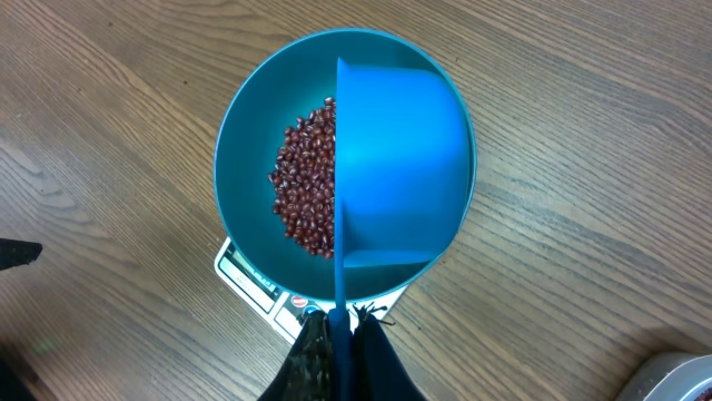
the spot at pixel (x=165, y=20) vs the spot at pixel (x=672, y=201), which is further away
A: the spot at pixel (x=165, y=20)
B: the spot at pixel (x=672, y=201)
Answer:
A
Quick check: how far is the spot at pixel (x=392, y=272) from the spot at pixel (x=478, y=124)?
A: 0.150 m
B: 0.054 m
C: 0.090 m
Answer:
A
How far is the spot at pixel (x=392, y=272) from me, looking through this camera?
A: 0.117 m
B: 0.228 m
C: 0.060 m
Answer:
B
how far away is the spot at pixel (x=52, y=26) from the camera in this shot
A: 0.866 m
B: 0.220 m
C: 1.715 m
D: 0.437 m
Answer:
D
